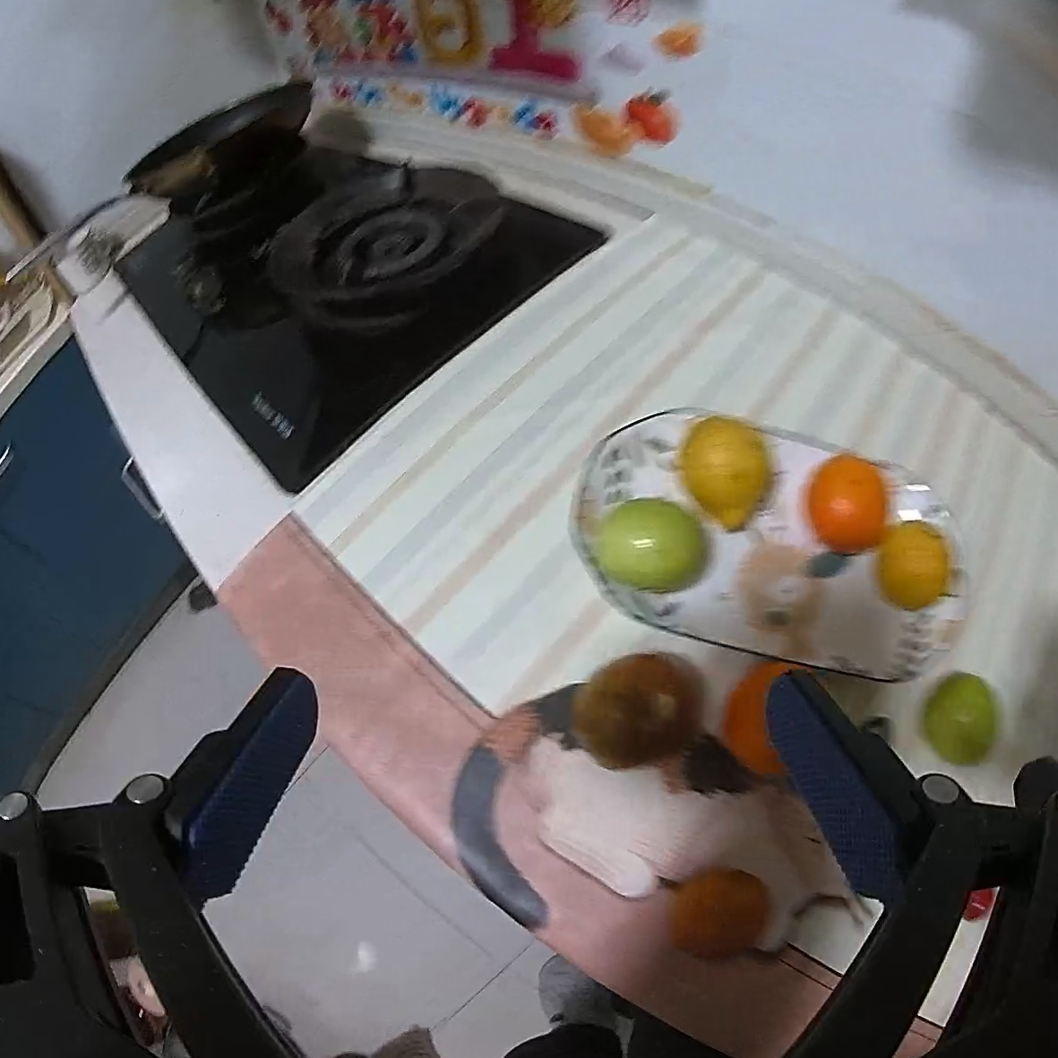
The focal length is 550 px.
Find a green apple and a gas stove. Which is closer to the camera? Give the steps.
Green apple: at (651, 543), depth: about 29.4 cm
Gas stove: at (308, 292), depth: about 44.0 cm
Compare the depths: 29.4 < 44.0
Answer: green apple
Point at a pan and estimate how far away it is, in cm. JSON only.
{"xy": [233, 139], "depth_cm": 48.9}
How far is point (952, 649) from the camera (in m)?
0.298
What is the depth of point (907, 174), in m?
0.305
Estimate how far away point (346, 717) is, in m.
0.318
